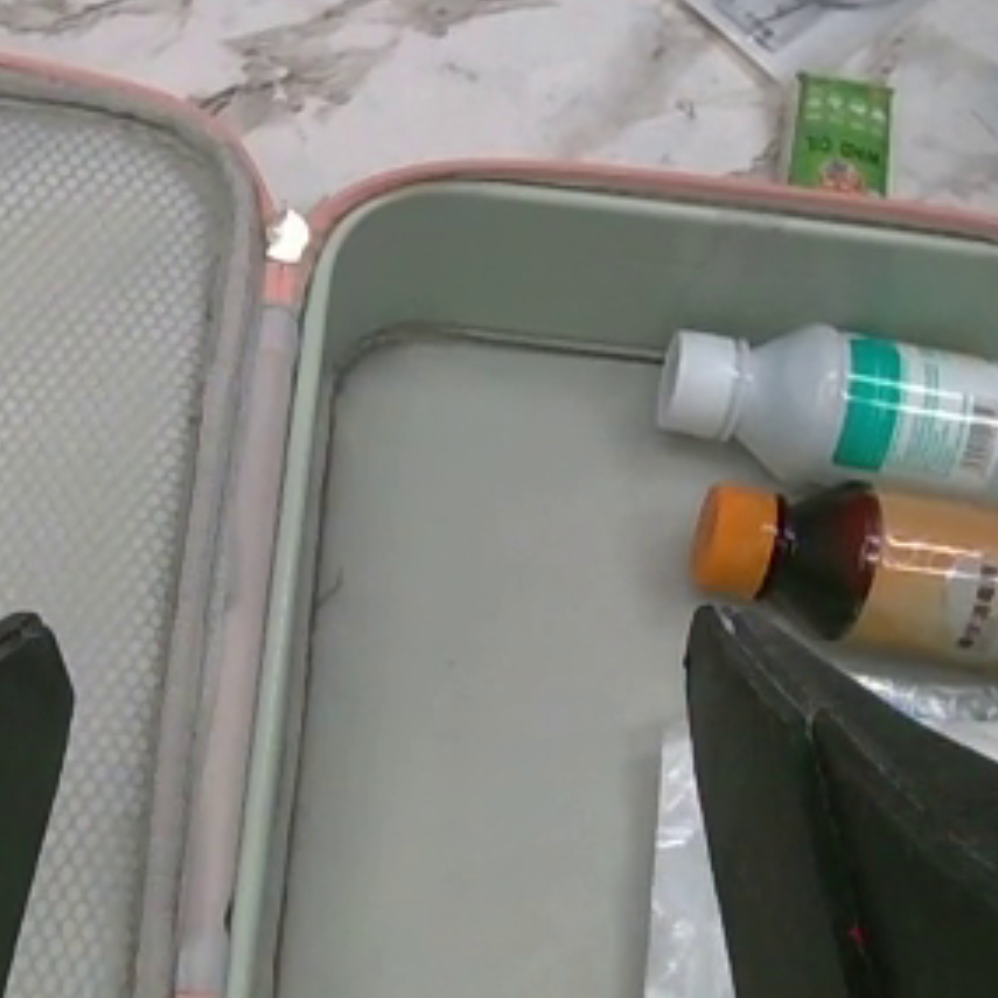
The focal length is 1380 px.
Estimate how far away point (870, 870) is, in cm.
9.1
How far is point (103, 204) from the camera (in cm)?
31.9
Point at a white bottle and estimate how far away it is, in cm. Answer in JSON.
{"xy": [870, 404], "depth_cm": 37.0}
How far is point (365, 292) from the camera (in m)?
0.378
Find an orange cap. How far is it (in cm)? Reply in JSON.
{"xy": [737, 541], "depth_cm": 36.0}
